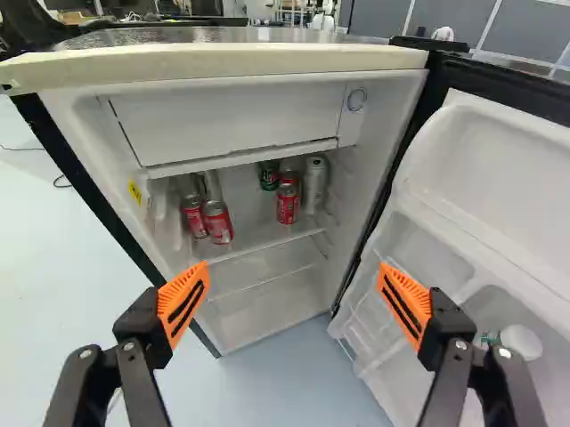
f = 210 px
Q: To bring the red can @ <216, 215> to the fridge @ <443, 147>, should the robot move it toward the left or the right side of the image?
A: Right.
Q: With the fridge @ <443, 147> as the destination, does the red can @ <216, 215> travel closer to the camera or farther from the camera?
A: Closer.
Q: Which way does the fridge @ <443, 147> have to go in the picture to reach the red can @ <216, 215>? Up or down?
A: Down.
